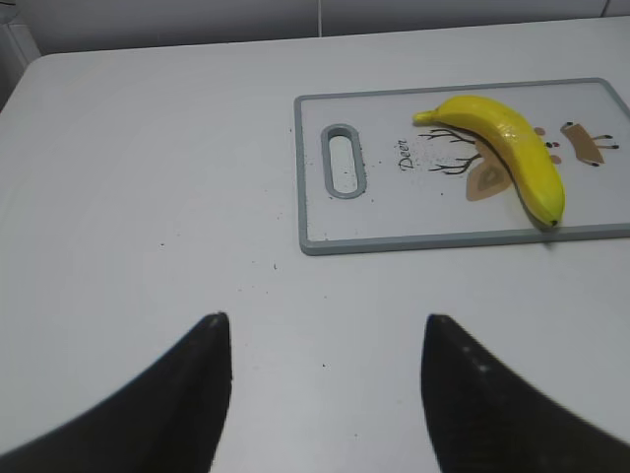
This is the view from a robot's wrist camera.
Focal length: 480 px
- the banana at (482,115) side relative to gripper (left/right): Right.
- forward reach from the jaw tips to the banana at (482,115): 38.3 cm.
